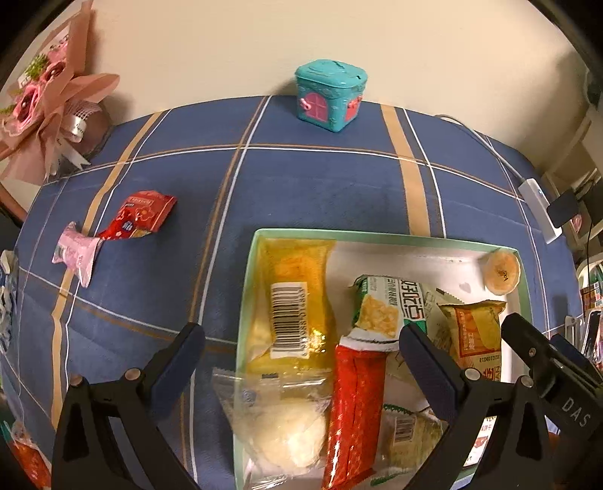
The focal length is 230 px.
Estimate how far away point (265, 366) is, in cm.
14.5
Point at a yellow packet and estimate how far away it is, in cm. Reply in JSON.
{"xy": [294, 294], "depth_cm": 14.7}
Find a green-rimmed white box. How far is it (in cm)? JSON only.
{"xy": [377, 236], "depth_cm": 18.8}
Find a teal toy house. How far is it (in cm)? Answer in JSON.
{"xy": [330, 96], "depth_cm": 22.9}
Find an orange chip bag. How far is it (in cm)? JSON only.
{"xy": [475, 332], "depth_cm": 12.3}
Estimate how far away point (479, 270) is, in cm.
20.1
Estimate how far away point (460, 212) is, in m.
0.228
